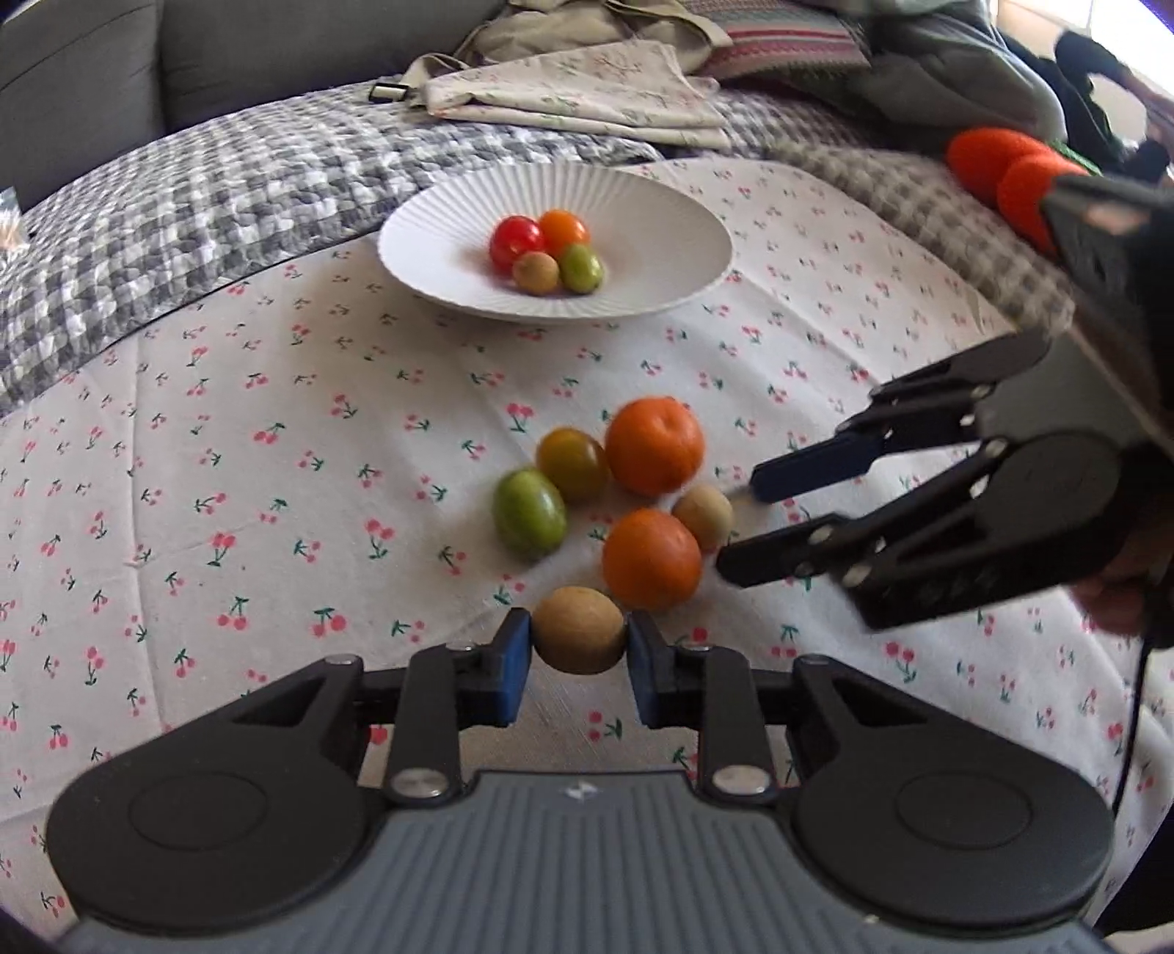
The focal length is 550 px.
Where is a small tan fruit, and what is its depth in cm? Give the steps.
Pixel: (578, 630)
Edges: (578, 586), (578, 674)
Size in pixels = 674 - 586 = 88 px
Physical size ≈ 2.4 cm
Depth = focal length × physical size / size in pixels = 550 × 2.4 / 88 = 15.0 cm
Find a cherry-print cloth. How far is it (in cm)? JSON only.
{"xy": [221, 514], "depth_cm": 21.2}
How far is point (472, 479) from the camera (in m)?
0.230
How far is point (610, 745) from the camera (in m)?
0.168
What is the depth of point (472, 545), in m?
0.212
